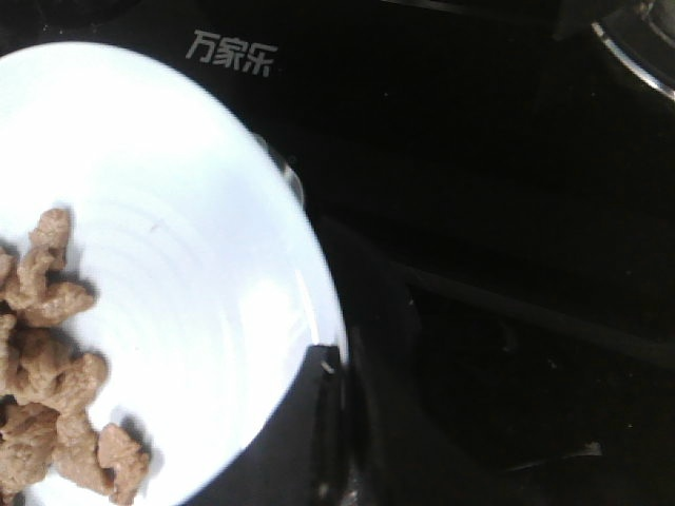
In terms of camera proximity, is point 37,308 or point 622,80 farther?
point 622,80

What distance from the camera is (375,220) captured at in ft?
0.702

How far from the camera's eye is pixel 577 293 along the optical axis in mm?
190

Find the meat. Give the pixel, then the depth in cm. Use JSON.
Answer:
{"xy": [53, 381], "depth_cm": 15.3}

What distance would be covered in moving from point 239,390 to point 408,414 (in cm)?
7.0

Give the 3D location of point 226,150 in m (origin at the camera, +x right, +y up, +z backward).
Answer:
(-0.027, 0.023, -0.132)

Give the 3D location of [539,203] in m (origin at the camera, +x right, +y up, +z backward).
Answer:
(0.078, 0.014, -0.199)

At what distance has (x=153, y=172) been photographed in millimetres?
146

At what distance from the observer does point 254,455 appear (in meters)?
0.073

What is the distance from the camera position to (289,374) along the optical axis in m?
0.132

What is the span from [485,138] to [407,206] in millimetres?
41

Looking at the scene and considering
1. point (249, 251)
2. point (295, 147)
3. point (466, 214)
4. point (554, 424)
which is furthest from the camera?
point (295, 147)

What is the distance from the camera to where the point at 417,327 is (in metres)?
0.202

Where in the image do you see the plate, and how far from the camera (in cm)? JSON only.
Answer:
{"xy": [159, 211], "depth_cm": 14.9}

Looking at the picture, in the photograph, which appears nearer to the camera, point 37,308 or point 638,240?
point 37,308

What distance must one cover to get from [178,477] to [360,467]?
77mm

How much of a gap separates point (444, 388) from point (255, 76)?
159 mm

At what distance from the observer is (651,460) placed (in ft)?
0.577

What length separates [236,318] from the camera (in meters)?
0.141
